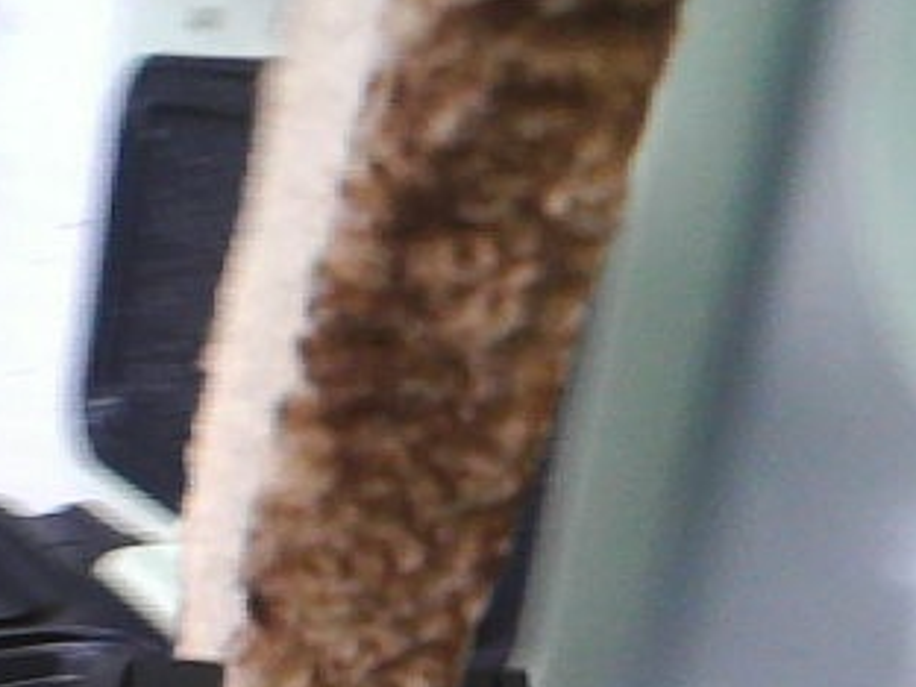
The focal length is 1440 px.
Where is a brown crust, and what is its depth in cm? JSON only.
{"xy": [529, 27], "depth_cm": 7.2}
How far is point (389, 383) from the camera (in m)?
0.08
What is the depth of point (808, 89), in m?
0.31
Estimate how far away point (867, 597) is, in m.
0.29
